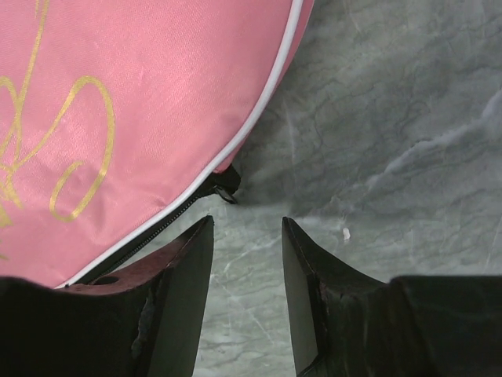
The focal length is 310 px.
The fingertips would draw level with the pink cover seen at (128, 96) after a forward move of 2.2 cm.
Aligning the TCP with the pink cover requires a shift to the left.
